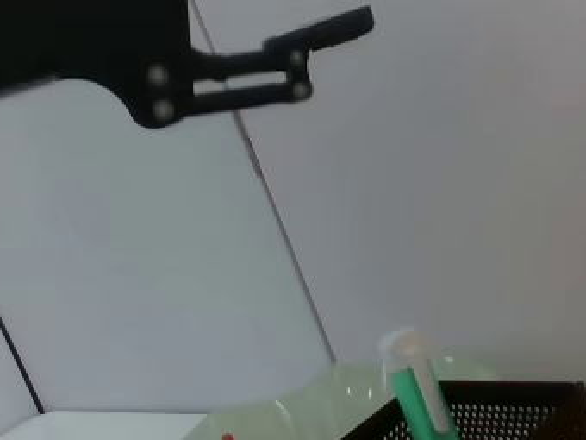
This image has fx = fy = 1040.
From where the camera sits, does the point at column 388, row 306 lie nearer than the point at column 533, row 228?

no

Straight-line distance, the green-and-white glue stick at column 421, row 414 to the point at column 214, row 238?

35.9 centimeters

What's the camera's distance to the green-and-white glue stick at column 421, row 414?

34.5 centimeters

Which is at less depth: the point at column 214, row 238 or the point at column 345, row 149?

the point at column 345, row 149

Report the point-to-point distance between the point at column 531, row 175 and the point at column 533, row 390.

18.7 centimeters

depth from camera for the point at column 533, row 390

32.8 centimeters

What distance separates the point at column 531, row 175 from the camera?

49.5 centimeters

